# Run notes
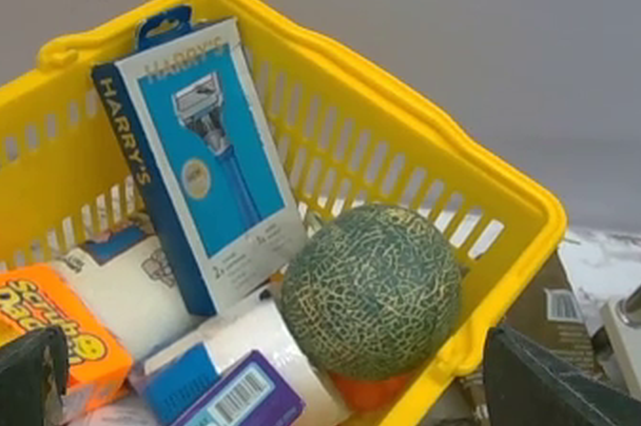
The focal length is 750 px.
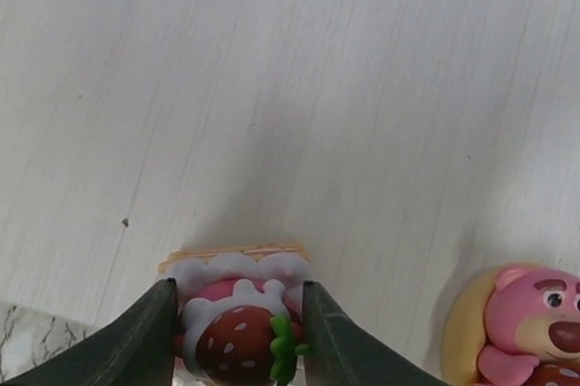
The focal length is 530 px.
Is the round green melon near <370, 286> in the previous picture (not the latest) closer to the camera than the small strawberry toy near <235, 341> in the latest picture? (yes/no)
no
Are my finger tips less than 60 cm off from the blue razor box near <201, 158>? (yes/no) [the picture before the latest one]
yes
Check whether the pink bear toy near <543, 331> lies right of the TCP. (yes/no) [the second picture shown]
yes
